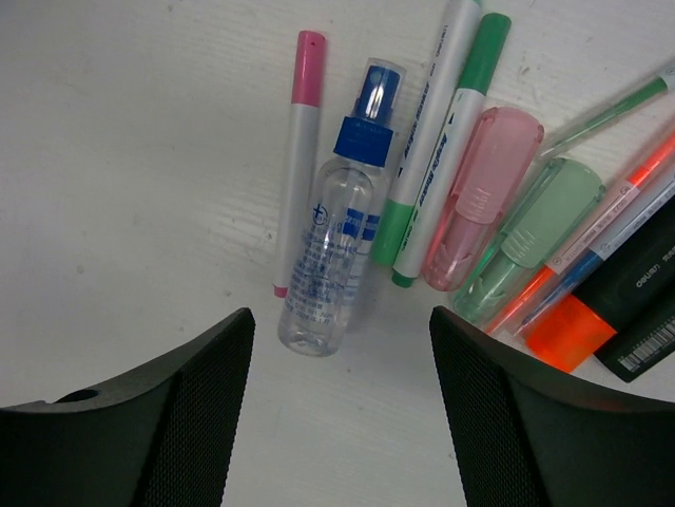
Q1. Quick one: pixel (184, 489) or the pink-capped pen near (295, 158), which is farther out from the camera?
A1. the pink-capped pen near (295, 158)

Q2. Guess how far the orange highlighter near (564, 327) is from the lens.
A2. 19.0 centimeters

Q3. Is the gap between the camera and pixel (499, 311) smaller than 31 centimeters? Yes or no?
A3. yes

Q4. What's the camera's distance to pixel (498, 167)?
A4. 17.6 centimeters

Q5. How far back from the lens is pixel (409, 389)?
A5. 22.1 centimeters

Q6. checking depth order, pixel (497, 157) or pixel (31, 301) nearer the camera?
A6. pixel (497, 157)

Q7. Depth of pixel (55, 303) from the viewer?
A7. 23.5 centimeters

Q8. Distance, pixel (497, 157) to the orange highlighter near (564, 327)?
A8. 8.4 centimeters

